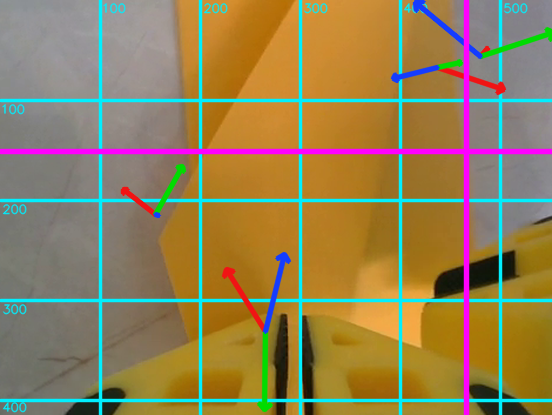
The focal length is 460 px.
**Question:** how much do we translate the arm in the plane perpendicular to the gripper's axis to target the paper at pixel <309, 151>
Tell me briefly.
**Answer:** The move is 0.4 cm right and 2.4 cm up.

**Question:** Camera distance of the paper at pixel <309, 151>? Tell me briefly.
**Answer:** 11.7 cm, roughly.

